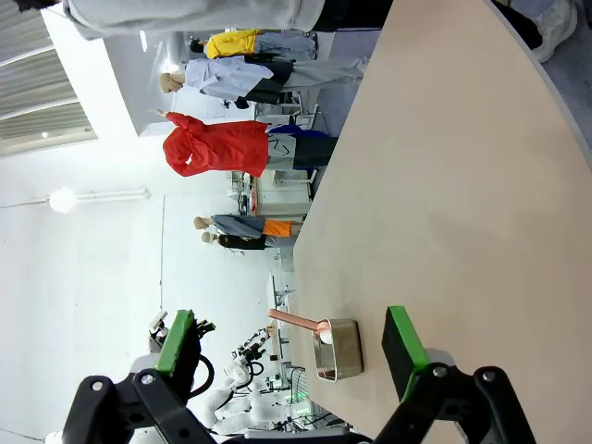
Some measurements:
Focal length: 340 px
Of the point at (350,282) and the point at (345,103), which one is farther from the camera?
The point at (345,103)

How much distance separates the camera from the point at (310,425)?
1.89m

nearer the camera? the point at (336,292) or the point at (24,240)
The point at (336,292)

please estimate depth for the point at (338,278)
0.73m

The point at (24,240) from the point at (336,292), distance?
6.70m

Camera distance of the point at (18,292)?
4.56m

